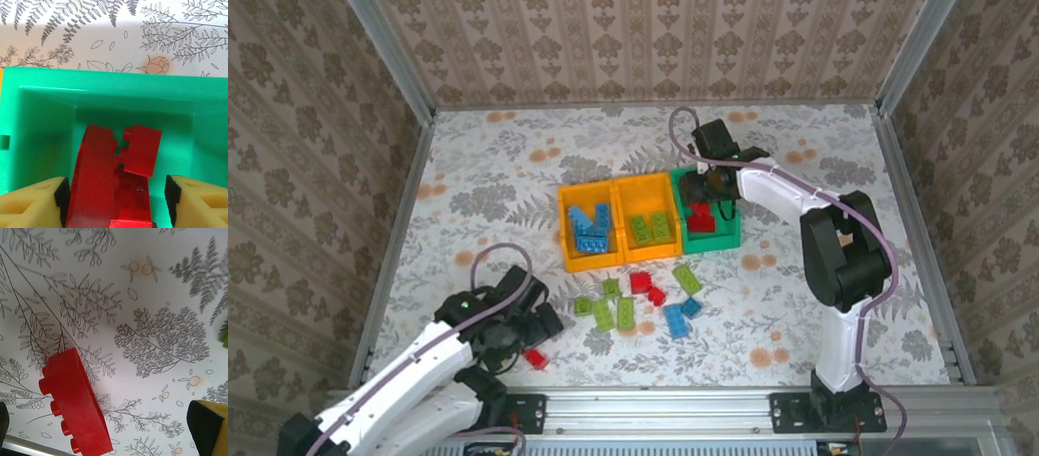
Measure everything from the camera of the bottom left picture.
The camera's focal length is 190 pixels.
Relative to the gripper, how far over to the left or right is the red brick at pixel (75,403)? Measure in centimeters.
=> Something like 1.2 centimeters to the left.
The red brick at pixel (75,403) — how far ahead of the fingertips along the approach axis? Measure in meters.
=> That'd be 0.008 meters.
